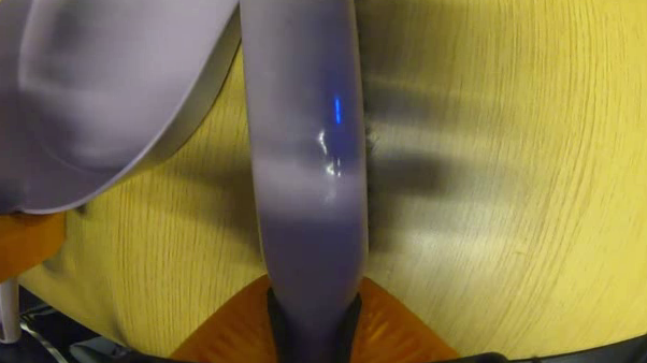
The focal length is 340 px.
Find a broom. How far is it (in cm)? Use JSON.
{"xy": [302, 120], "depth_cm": 9.6}
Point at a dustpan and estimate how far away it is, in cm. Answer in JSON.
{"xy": [97, 67], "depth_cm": 18.1}
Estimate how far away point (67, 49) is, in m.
0.185
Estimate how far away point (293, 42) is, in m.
0.095
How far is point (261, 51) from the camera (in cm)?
9.8
